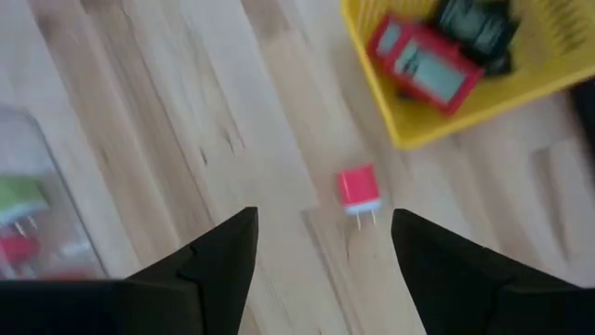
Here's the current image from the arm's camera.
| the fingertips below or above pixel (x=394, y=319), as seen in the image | above |
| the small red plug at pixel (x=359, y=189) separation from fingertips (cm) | 14.0 |
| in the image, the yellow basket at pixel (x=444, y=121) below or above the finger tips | above |
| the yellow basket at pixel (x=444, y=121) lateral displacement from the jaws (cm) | 9.6 to the right |
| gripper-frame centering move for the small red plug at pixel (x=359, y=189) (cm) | 3.8 to the right / 4.5 down |
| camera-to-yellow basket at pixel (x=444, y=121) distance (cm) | 21.9 |
